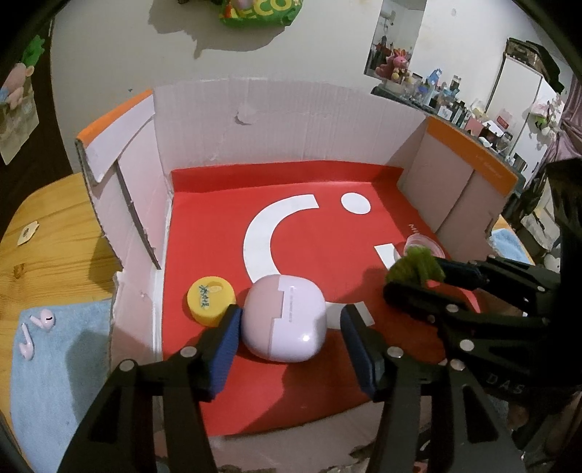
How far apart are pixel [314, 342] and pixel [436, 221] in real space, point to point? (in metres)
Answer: 0.198 m
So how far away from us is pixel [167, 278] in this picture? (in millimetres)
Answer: 140 mm
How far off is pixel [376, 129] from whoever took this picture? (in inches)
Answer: 7.7 in
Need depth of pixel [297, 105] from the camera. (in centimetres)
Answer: 16.4 cm
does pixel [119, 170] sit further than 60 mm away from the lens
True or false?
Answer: true
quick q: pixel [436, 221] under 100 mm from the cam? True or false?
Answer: false
